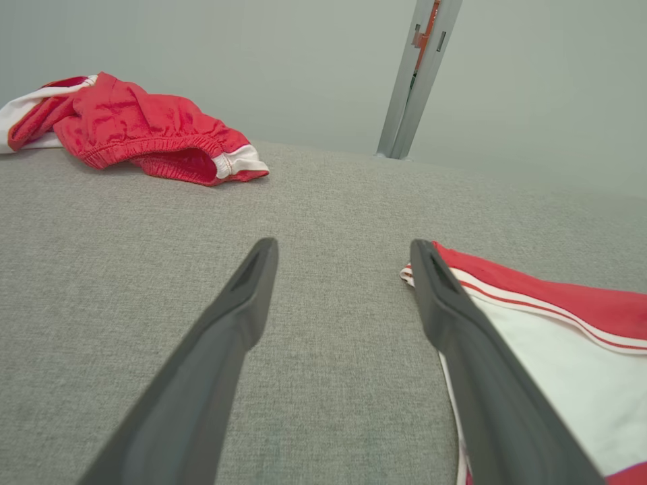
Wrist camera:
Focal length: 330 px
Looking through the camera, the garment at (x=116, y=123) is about 299 millimetres away.
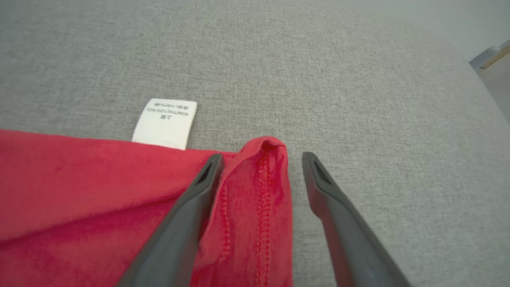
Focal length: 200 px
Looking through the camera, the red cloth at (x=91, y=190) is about 87 millimetres away.
